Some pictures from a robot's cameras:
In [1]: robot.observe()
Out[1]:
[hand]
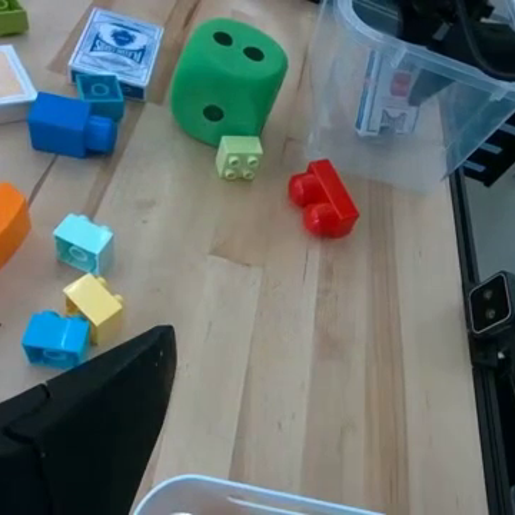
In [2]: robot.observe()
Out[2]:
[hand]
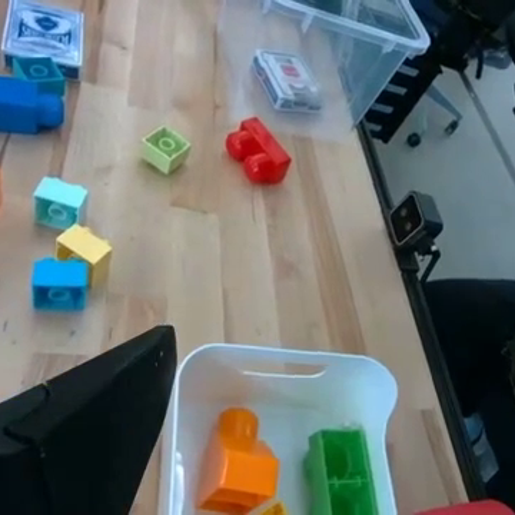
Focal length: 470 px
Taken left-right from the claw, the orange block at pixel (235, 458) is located 4.4 cm left.
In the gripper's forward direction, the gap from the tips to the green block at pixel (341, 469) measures 13.5 cm.
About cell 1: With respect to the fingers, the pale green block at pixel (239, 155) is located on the left.
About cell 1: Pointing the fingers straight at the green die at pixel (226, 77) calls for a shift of 6.7 cm left and 6.7 cm up.
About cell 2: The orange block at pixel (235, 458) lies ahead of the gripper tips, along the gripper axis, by 9.6 cm.
